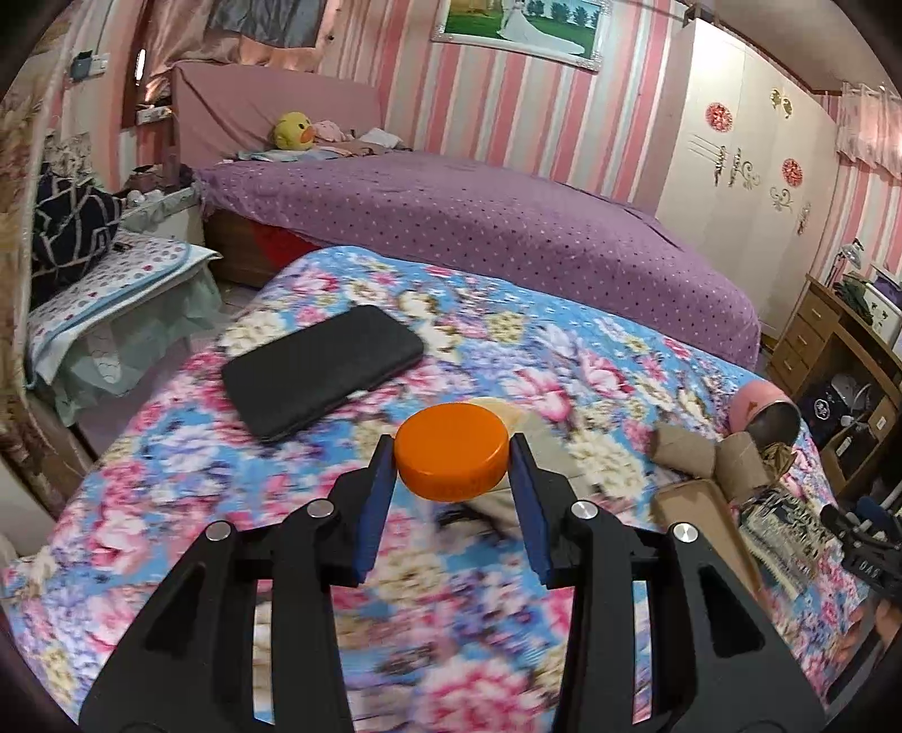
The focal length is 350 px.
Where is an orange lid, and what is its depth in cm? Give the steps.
Location: (452, 446)
Edge pixels: (394, 452), (508, 452)
Size in the image = 508 - 394 = 114 px
Actual size ≈ 3.7 cm
Distance = focal length · actual size / size in the image = 350 · 3.7 / 114 = 11.4 cm
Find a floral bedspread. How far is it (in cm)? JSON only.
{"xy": [452, 640], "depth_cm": 12.4}
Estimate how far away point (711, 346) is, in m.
0.861
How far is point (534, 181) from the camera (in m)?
1.741
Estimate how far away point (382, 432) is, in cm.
21.8
